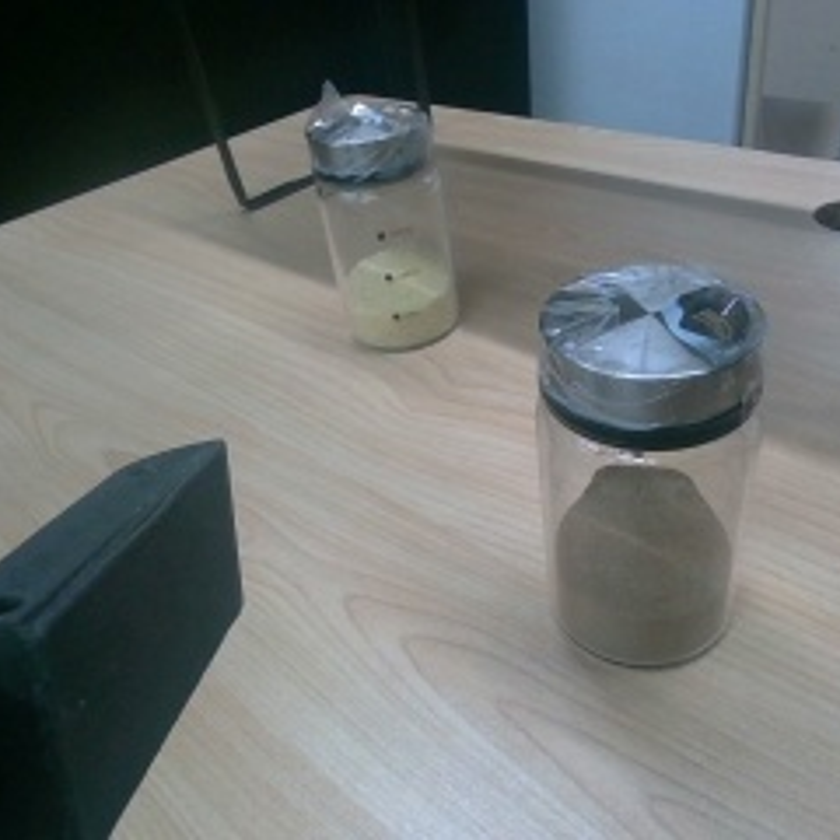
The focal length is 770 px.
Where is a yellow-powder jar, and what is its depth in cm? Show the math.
Location: (383, 218)
Edge pixels: (363, 97), (406, 349)
Span in the image = √((406 − 363)² + (349 − 97)²) = 256 px
Actual span ≈ 13.0 cm
Distance = focal length × actual span / span in the image = 770 × 13.0 / 256 = 39.1 cm
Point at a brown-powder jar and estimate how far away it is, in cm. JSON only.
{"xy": [652, 463], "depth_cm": 19.8}
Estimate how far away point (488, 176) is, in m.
0.64
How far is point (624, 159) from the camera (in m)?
0.64
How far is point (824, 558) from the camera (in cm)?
28.4
